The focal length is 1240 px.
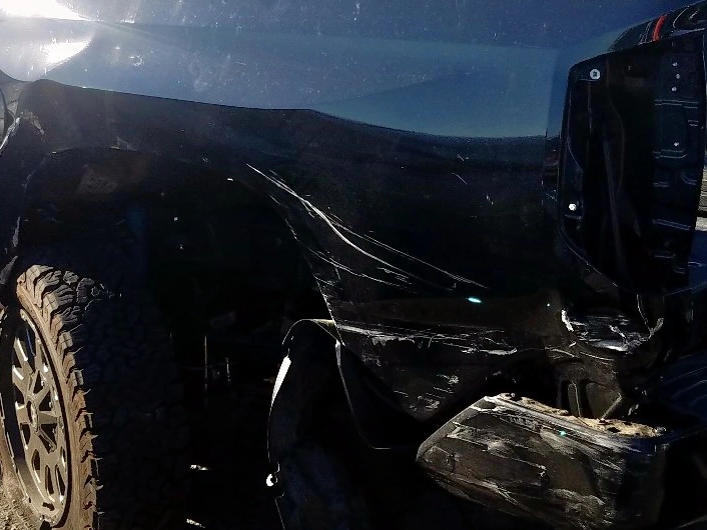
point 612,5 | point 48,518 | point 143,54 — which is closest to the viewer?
point 612,5

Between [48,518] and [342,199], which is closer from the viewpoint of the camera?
[342,199]

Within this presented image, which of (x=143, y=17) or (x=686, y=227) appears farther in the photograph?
(x=143, y=17)

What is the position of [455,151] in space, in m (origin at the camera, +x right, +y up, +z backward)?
(0.19, 0.21, -2.30)

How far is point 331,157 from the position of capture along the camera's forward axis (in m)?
2.47

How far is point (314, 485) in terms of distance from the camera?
276cm

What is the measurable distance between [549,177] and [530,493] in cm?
60

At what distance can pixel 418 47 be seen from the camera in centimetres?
236

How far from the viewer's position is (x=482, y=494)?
2.45m

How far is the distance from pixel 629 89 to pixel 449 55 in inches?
13.0

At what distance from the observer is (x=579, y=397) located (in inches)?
91.6

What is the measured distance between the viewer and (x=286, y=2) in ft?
8.43

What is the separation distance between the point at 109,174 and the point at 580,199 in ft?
4.36

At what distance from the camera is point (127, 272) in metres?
3.20

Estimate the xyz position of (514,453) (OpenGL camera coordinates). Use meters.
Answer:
(0.29, -0.34, -2.35)

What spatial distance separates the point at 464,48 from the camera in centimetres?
230

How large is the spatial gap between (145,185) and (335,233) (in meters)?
0.76

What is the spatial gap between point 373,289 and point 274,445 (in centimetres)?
51

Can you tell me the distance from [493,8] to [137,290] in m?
1.34

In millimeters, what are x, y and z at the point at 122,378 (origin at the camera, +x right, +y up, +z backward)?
(-586, -288, -3132)

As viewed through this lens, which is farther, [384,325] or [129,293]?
[129,293]

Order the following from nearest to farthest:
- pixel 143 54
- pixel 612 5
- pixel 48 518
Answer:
1. pixel 612 5
2. pixel 143 54
3. pixel 48 518

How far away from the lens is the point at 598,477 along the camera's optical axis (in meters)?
2.26
